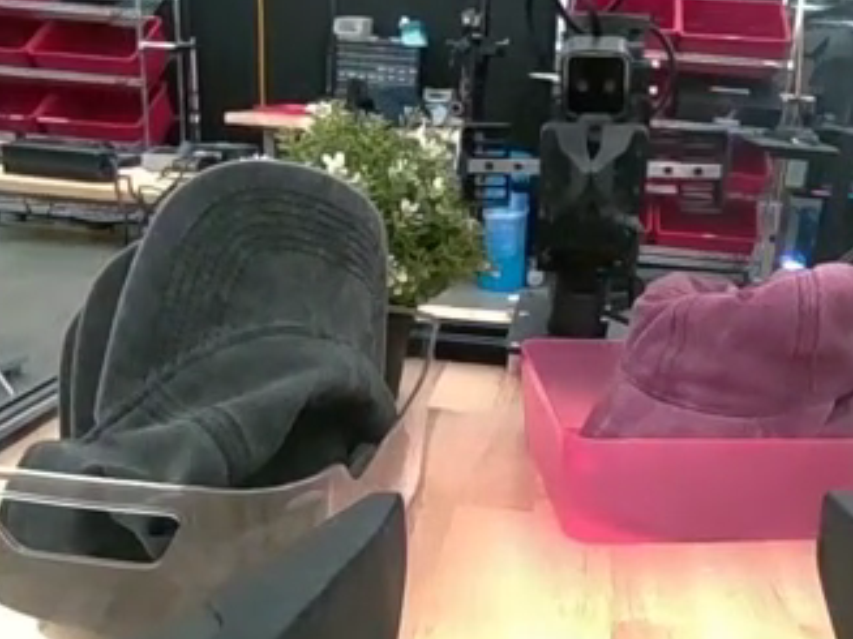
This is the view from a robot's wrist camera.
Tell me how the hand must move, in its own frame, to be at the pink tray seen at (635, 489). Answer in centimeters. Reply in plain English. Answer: Move 4.4 centimetres right, 17.2 centimetres down and 35.6 centimetres forward.
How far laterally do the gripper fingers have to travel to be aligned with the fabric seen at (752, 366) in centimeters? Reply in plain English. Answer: About 11.3 centimetres right.
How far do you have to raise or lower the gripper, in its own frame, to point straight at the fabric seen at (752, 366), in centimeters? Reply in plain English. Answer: The up/down move of the end effector in its own frame that lines it up with the fabric seen at (752, 366) is 10.3 centimetres down.
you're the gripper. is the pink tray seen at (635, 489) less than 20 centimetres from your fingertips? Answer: No.
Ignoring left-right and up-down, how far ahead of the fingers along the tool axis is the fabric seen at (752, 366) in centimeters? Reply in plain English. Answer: Roughly 37.6 centimetres ahead of the tips.
